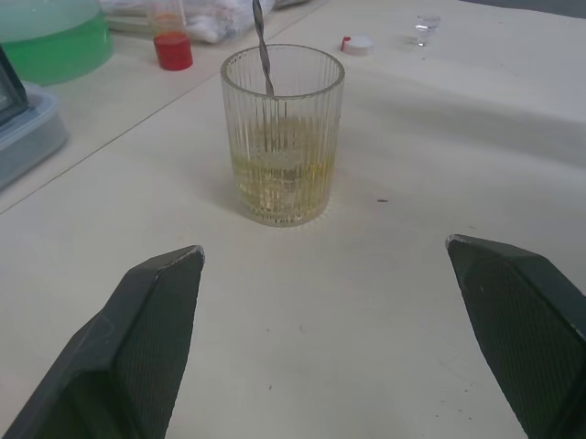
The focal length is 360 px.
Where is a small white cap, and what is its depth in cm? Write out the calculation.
Location: (357, 45)
Opposite edges: (341, 45), (373, 45)
Apparent size = 373 − 341 = 32 px
True size ≈ 3.8 cm
Depth = focal length × true size ÷ apparent size = 360 × 3.8 ÷ 32 = 42.8 cm
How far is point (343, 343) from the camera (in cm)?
17.9
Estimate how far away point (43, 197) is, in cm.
25.7
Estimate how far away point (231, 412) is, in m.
0.156
